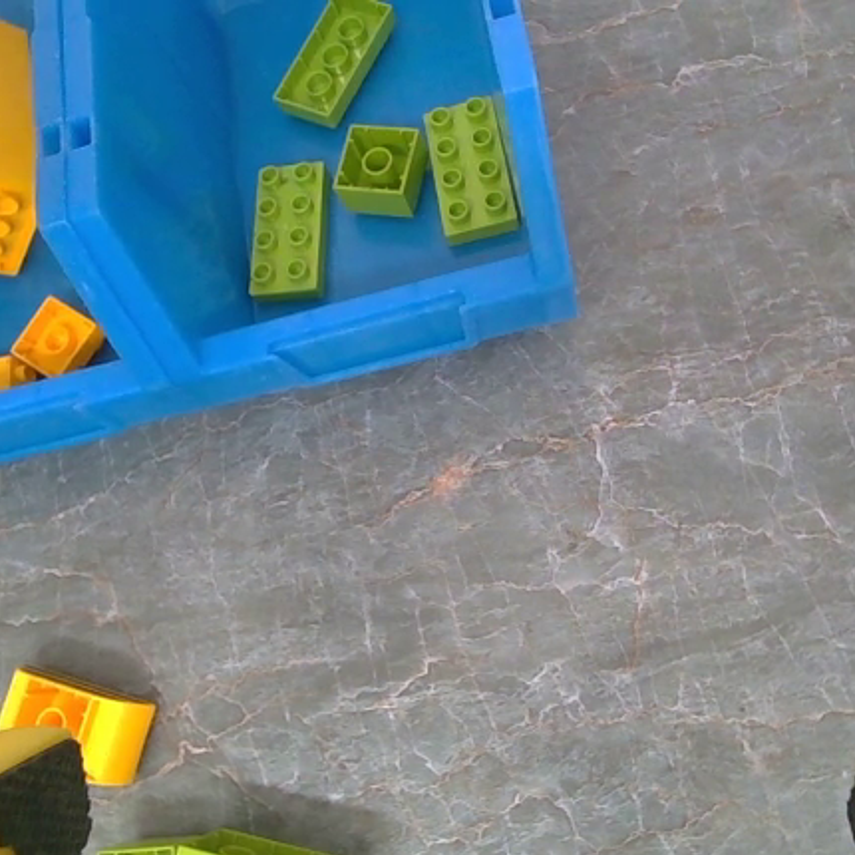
### To move the square green brick at 384,158 onto the spot of the small orange block at 110,724 by the shortest path, which way does it go in the image, right or left?
Left.

### Want the small orange block at 110,724 farther from the image centre? Push it from which side, left or right?
Right.

